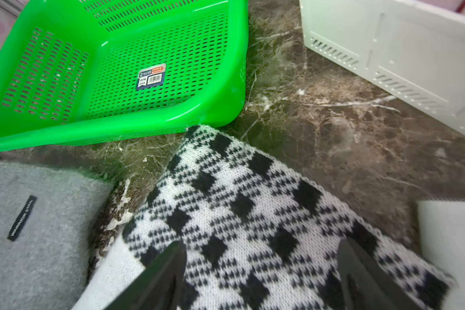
TCP delta to the green basket @ (x=107, y=23)	left by 0.27m, up by 0.11m and forward by 0.33m
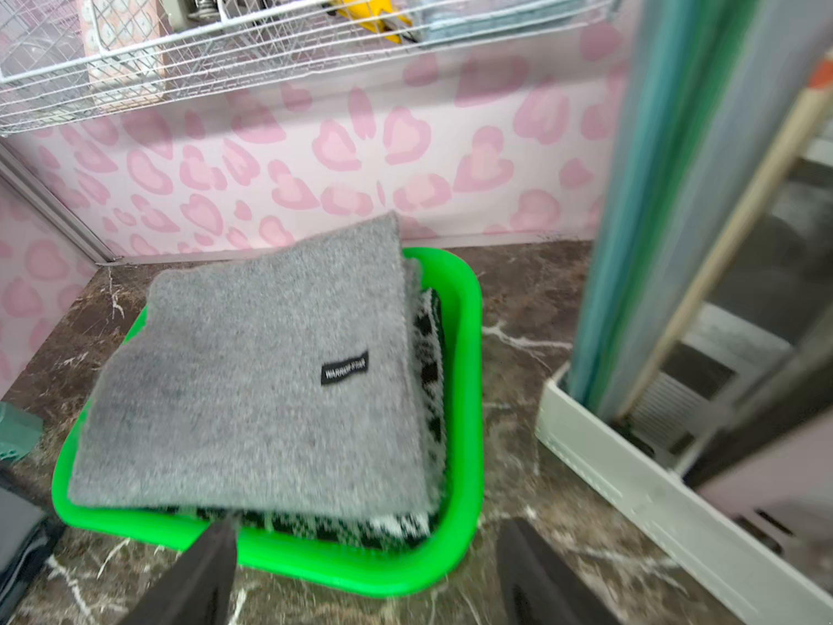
TCP delta to the green basket @ (x=371, y=572)	right by 0.00m, down by 0.13m and forward by 0.08m
